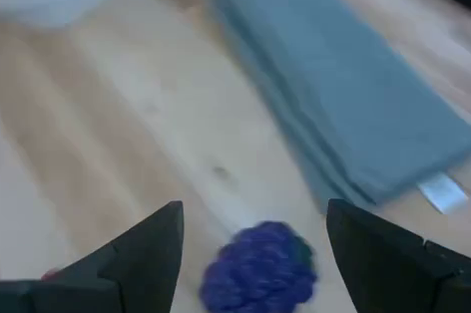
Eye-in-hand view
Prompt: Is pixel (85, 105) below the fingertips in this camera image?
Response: no

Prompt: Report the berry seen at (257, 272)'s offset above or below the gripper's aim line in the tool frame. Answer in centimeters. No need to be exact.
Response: down by 5 cm

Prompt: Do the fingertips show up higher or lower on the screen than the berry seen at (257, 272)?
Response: higher

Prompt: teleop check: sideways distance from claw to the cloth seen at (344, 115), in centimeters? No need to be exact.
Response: right by 7 cm

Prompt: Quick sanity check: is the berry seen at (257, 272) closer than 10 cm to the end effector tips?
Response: yes

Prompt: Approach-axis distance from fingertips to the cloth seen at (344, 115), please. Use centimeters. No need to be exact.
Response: roughly 13 cm

